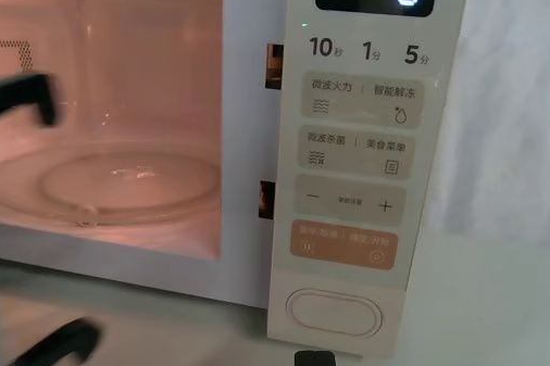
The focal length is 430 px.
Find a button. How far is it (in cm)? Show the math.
Location: (334, 313)
Edge pixels: (287, 305), (382, 321)
Size in the image = √((382 − 287)² + (321 − 305)²) = 96 px
Real size ≈ 5.8 cm
Distance = focal length × real size / size in the image = 430 × 5.8 / 96 = 26.0 cm
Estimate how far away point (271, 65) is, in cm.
21.4
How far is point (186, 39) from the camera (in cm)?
50.9
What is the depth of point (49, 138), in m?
0.493
